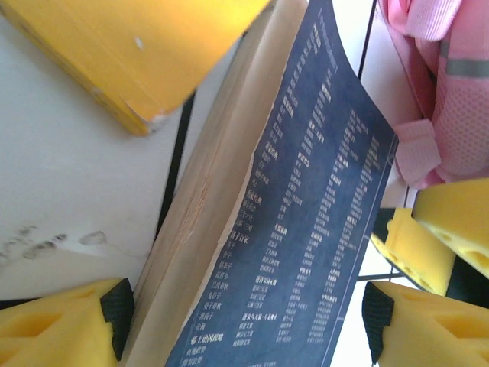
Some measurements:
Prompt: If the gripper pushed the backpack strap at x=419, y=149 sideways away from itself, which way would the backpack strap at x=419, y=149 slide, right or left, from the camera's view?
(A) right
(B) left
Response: A

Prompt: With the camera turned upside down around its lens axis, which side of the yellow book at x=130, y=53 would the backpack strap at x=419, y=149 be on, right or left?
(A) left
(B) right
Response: A

